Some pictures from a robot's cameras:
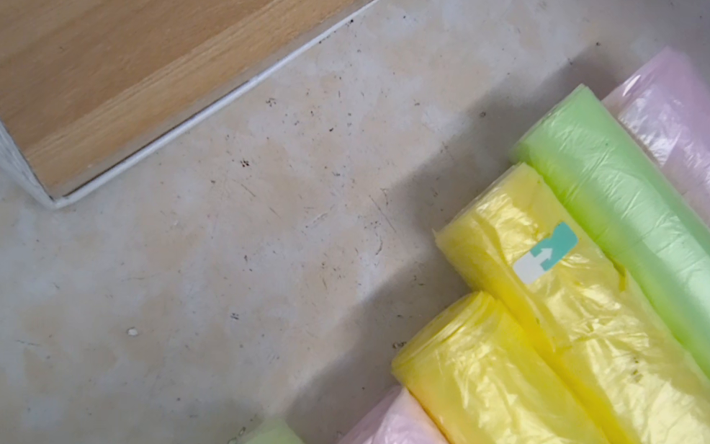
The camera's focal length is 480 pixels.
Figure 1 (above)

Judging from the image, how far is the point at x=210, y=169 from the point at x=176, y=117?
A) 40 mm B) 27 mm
B) 27 mm
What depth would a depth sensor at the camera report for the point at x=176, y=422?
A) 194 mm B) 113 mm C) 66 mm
A) 194 mm
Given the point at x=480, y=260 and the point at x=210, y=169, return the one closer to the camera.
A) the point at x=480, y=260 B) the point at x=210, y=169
A) the point at x=480, y=260
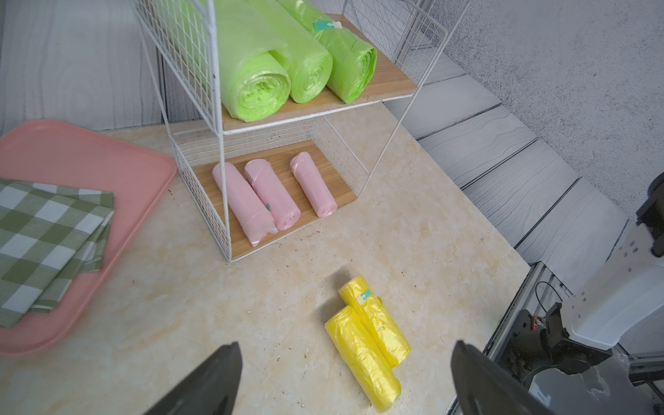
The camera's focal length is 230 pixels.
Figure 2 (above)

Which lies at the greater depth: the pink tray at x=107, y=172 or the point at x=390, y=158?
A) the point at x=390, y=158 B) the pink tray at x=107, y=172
A) the point at x=390, y=158
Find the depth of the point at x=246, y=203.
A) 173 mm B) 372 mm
B) 372 mm
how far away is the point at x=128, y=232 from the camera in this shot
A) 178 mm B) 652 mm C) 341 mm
C) 341 mm
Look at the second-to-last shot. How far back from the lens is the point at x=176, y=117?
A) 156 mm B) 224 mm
B) 224 mm
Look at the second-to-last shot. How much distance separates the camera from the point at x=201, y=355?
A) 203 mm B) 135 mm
A) 203 mm
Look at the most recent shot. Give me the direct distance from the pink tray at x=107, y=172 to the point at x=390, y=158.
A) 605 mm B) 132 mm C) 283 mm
A) 605 mm
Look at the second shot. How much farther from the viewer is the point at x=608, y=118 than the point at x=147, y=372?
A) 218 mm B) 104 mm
A) 218 mm
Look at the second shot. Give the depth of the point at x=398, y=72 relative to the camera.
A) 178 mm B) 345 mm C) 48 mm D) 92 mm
B) 345 mm
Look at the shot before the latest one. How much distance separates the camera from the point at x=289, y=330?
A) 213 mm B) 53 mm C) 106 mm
A) 213 mm
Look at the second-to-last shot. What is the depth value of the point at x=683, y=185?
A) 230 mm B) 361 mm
A) 230 mm
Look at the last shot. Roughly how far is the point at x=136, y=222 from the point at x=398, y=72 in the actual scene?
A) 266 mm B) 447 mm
B) 447 mm
